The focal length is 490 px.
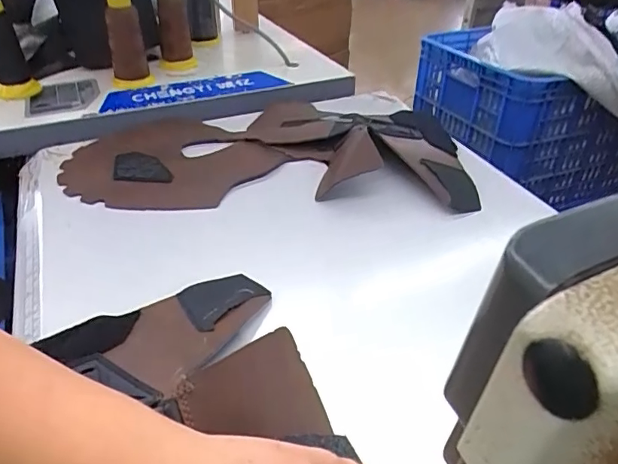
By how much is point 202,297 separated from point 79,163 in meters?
0.256

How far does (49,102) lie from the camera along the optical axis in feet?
2.102

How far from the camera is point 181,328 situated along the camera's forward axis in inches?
13.56

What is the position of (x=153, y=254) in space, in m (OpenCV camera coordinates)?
(-0.164, 0.023, 0.501)

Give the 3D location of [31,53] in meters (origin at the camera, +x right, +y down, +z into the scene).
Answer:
(-0.439, -0.281, 0.742)

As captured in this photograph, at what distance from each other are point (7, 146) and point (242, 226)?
32.0 centimetres

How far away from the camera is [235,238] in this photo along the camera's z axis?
52.6cm

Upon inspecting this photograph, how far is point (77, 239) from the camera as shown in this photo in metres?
0.480

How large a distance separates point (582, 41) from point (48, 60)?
105.9 cm

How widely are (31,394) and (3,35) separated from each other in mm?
533

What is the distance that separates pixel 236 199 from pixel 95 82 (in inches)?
13.50

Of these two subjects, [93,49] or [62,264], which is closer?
[62,264]

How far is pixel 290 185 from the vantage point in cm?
52.9

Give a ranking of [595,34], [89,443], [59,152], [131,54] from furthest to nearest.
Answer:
1. [595,34]
2. [131,54]
3. [59,152]
4. [89,443]

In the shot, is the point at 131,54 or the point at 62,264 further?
the point at 131,54

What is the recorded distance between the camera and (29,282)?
1.335 ft

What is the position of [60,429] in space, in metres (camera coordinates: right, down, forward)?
(-0.115, 0.092, 0.218)

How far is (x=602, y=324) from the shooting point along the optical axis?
84 millimetres

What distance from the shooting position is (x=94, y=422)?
0.224 metres

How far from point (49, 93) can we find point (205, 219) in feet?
1.144

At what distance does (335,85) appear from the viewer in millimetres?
753

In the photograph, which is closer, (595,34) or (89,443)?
(89,443)

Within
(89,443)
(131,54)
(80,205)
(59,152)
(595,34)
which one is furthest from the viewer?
(595,34)
